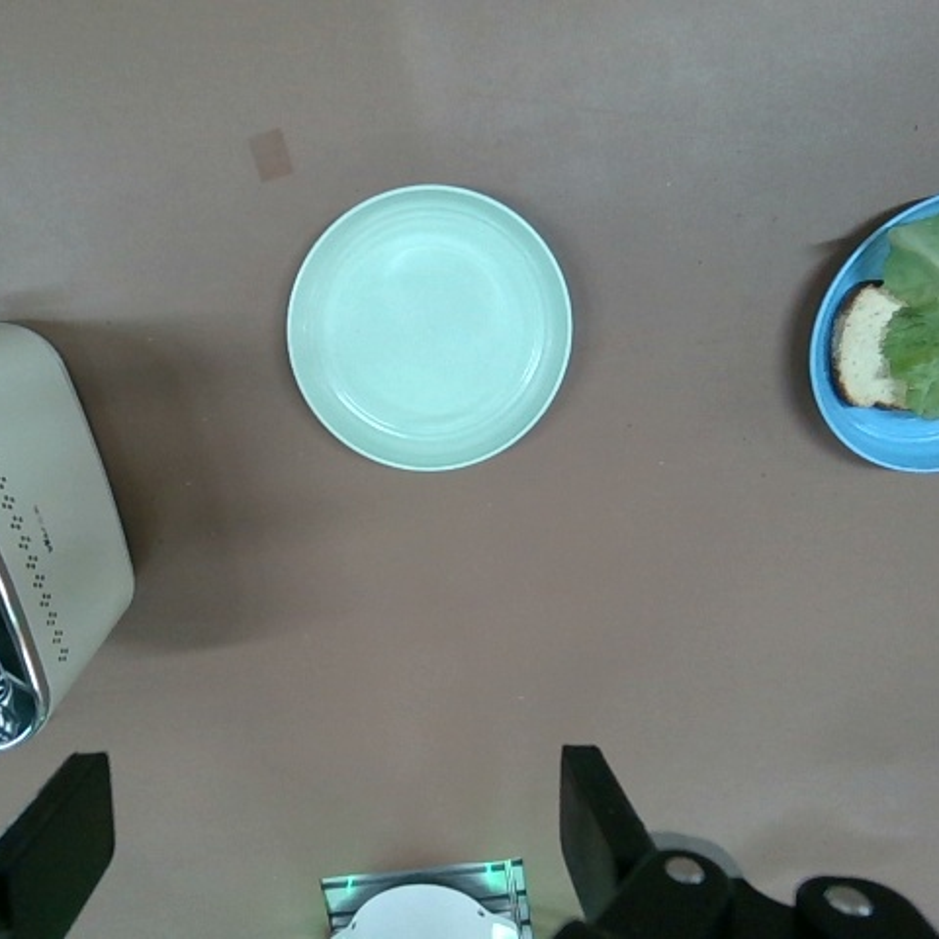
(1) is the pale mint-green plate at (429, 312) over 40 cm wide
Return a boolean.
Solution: False
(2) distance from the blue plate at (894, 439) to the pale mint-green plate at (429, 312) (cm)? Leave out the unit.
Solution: 36.0
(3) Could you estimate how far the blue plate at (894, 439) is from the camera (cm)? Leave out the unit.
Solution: 56.1
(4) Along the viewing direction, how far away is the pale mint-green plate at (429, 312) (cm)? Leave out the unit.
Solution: 54.1
